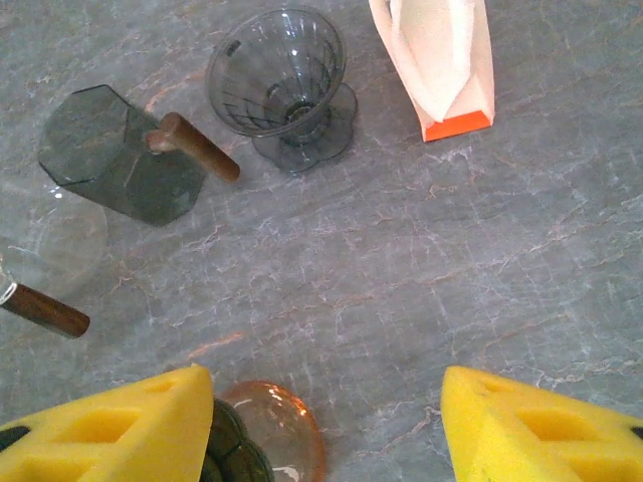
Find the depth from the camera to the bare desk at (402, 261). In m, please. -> 0.300 meters.
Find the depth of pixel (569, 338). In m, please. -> 0.258 meters.
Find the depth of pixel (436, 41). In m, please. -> 0.246 meters.
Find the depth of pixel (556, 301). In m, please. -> 0.266 meters.
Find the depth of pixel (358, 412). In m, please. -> 0.282 meters.
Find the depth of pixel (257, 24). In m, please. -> 0.291 meters.
